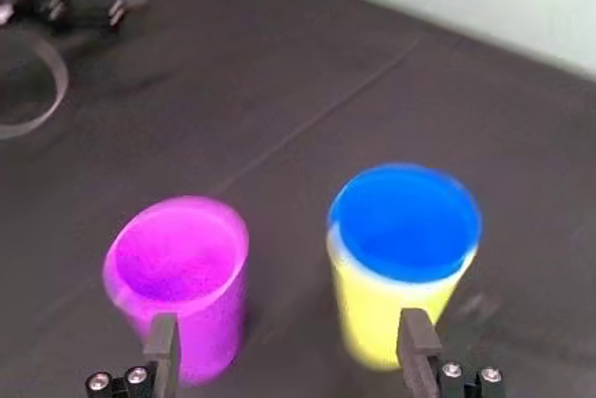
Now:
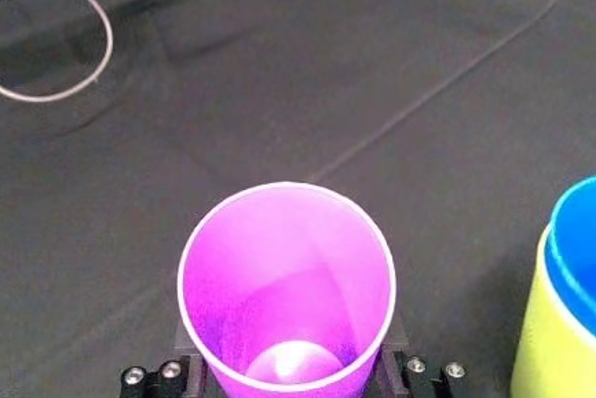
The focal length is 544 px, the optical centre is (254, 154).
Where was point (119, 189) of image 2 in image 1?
[72, 198]
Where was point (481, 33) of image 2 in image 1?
[358, 69]
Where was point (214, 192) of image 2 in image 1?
[144, 200]
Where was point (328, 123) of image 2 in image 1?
[235, 142]
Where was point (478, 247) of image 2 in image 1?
hidden
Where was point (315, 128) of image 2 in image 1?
[225, 147]
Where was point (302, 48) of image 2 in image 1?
[219, 84]
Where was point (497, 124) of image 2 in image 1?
[361, 140]
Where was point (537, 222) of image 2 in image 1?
hidden
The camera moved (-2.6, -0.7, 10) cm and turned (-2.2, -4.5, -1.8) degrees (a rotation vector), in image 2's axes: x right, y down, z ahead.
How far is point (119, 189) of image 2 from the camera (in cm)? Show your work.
Same point in image 1: (72, 198)
Lens distortion: small
With the camera's turn undone = (72, 198) rotated by (2.2, 4.5, 1.8) degrees = (118, 171)
Shift in y = 171 − 189 = -18 px
Pixels from centre = 171 − 154 = 17 px
Depth = (focal length × move down − pixels from centre × move ahead) / shift = (544 × (-0.7) − 17 × 10) / (-18) = (-380.8 − 170) / (-18) = -550.8 / (-18) = 30.6 cm
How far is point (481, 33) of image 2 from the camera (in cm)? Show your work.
Same point in image 1: (358, 69)
Lens distortion: small
With the camera's turn undone = (358, 69) rotated by (2.2, 4.5, 1.8) degrees = (407, 50)
Shift in x = 407 − 481 = -74 px
Pixels from centre = 407 − 254 = 153 px
Depth = (focal length × move right − pixels from centre × move ahead) / shift = (544 × (-2.6) − 153 × 10) / (-74) = (-1414.4 − 1530) / (-74) = -2944.4 / (-74) = 39.8 cm
